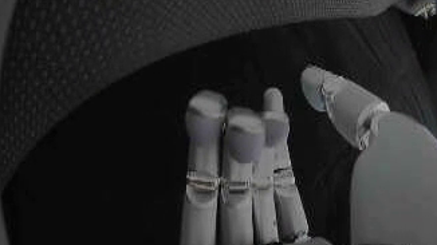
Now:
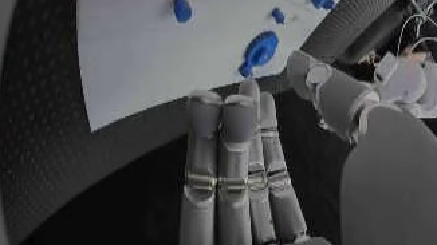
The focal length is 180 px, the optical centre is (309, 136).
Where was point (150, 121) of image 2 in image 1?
out of view
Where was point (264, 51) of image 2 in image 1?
out of view
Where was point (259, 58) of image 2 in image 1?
out of view
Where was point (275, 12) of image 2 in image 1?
out of view
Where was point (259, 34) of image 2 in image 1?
out of view
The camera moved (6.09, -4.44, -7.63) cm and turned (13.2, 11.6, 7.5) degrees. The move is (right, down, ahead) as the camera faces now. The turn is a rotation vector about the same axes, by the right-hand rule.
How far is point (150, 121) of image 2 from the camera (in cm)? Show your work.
Same point in image 1: out of view, so can't triangulate
Depth ≈ 19.9 cm
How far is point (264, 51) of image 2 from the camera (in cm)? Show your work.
Same point in image 1: out of view, so can't triangulate
Depth ≈ 26.3 cm
